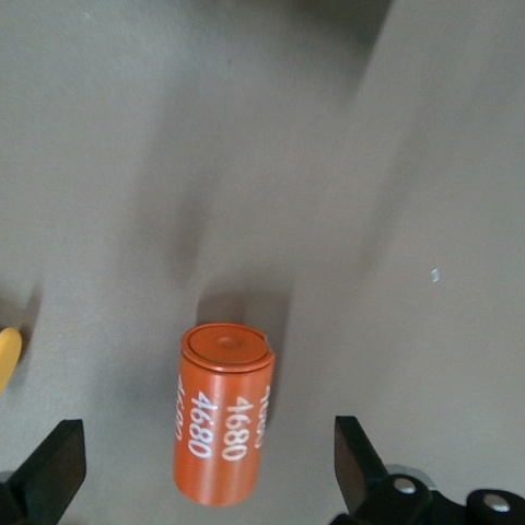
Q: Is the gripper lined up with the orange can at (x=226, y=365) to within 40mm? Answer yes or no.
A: Yes
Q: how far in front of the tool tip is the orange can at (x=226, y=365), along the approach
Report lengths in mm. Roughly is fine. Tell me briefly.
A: Close to 25mm.
